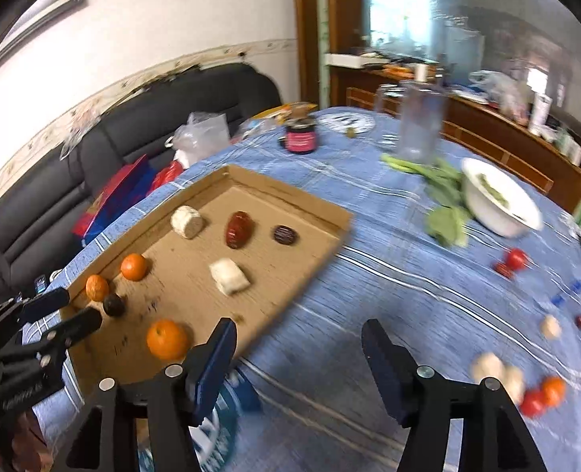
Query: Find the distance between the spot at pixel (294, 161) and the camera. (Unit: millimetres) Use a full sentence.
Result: The distance between the lens and the spot at pixel (294, 161) is 391 millimetres.
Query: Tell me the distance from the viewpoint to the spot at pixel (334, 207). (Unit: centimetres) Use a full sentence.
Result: In this image, the depth of the spot at pixel (334, 207) is roughly 24.5 centimetres.
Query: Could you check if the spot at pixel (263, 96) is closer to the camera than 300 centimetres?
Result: yes
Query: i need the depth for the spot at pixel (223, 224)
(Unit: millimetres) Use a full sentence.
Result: Seen from the camera, the spot at pixel (223, 224) lies at a depth of 295 millimetres.
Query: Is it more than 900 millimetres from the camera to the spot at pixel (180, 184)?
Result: no
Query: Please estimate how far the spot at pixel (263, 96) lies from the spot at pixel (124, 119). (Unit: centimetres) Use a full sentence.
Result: Taking depth into account, the spot at pixel (263, 96) and the spot at pixel (124, 119) are 70.7 centimetres apart.
